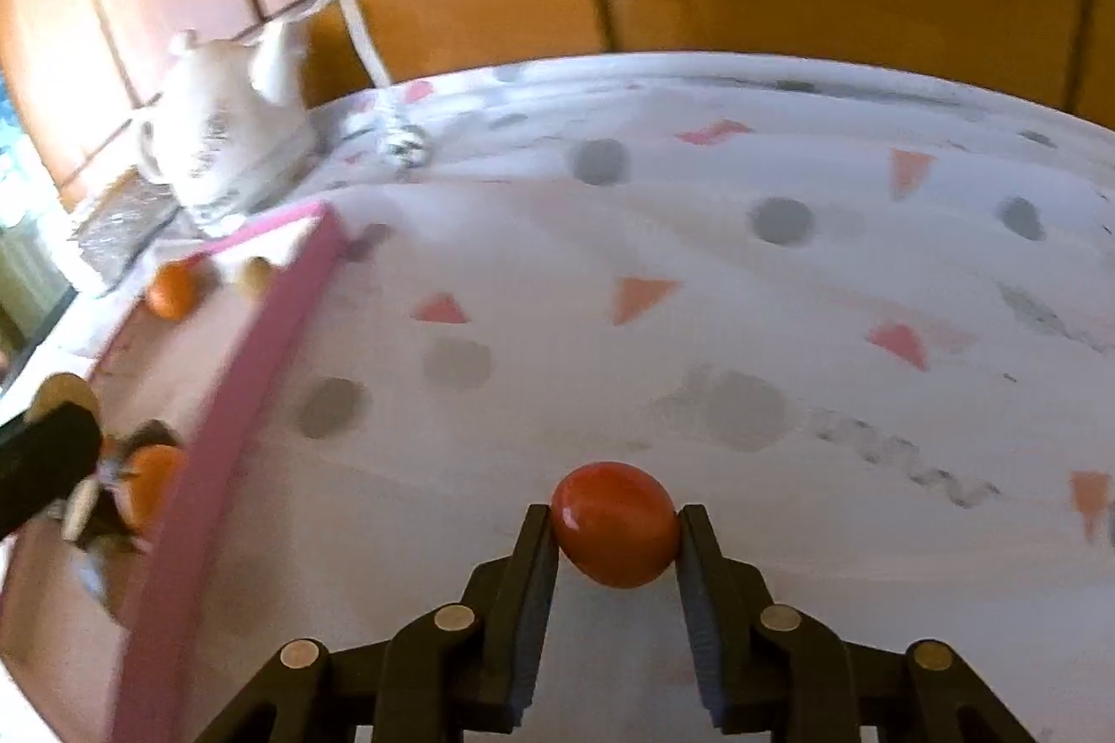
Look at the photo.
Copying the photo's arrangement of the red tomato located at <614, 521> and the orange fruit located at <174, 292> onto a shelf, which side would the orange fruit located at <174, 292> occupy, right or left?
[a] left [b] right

a

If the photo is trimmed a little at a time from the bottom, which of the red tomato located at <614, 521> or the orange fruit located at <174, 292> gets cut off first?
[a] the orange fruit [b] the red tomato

b

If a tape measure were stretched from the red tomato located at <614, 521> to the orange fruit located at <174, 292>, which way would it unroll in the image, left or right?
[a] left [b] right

a

